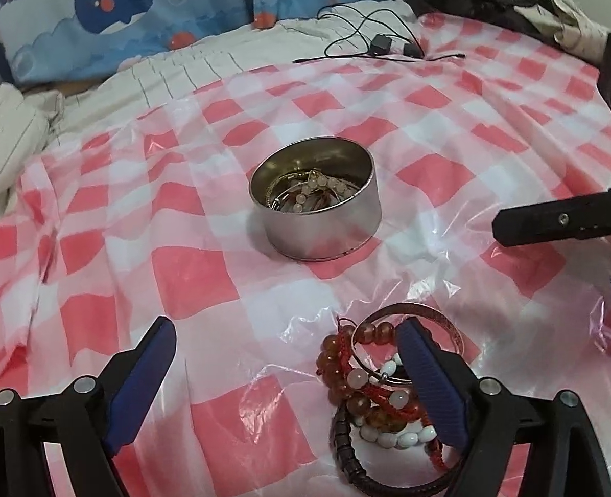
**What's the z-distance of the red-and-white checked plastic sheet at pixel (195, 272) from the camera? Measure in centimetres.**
20.6cm

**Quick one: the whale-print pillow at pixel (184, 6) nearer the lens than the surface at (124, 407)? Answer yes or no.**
no

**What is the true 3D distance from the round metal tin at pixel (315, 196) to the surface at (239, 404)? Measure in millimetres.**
174mm

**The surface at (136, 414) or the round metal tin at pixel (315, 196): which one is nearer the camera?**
the surface at (136, 414)

